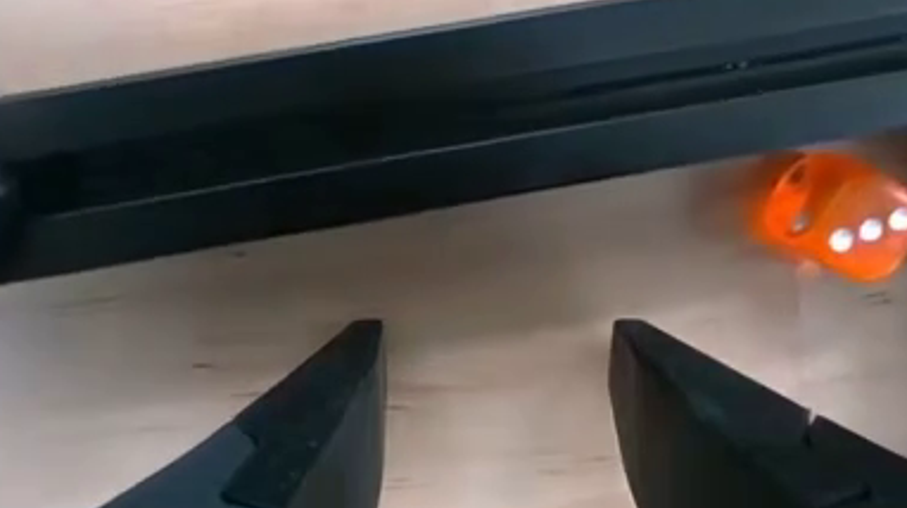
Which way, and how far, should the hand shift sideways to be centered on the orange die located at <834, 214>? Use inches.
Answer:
right by 1.5 in
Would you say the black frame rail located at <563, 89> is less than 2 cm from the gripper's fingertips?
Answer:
nope
